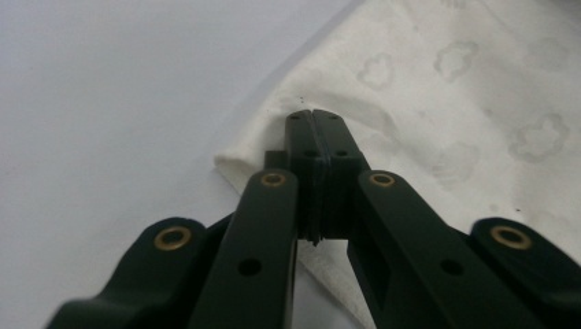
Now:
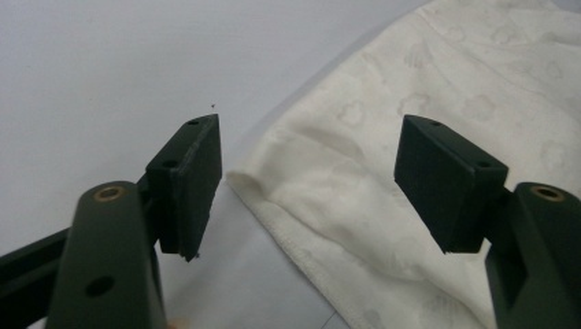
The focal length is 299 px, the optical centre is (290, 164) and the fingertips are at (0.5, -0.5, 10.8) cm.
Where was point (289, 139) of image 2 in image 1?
[296, 108]
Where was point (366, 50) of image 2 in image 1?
out of view
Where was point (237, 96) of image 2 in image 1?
[226, 57]
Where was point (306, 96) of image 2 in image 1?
[316, 49]
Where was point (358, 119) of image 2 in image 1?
[384, 79]
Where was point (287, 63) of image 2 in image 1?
[288, 11]
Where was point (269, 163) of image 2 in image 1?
[270, 141]
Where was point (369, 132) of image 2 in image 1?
[400, 94]
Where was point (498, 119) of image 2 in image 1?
[574, 68]
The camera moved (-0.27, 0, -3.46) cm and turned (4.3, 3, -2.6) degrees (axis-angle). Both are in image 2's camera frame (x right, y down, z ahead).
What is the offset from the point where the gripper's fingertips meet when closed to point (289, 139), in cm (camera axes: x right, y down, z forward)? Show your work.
Match in image 1: (296, 108)
Lens distortion: small
Without the rotation = (296, 108) rotated by (-4.3, -3, 2.6) degrees = (282, 131)
Shift in y = 131 − 139 = -8 px, too small to triangulate
Depth ≈ 15.3 cm
Right of the camera = (x − centre x) × depth ÷ focal length = (289 − 290) × 15.3 ÷ 299 = -0.1 cm
Down from the camera = (y − centre y) × depth ÷ focal length = (139 − 164) × 15.3 ÷ 299 = -1.3 cm
From the fingertips = (right, down, depth) − fingertips = (-0.1, -1.3, 15.3) − (0.5, -0.5, 10.8) = (-0.6, -0.8, 4.5) cm
Would closing now pinch that exact spot? no
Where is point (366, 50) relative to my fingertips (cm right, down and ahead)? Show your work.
Match in image 1: out of view, so can't triangulate
Depth ≈ 17.1 cm
Right of the camera = (x − centre x) × depth ÷ focal length = (366 − 290) × 17.1 ÷ 299 = 4.3 cm
Down from the camera = (y − centre y) × depth ÷ focal length = (50 − 164) × 17.1 ÷ 299 = -6.5 cm
From the fingertips = (right, down, depth) − fingertips = (4.3, -6.5, 17.1) − (0.5, -0.5, 10.8) = (3.8, -6.0, 6.3) cm
Would closing now pinch that exact spot? no
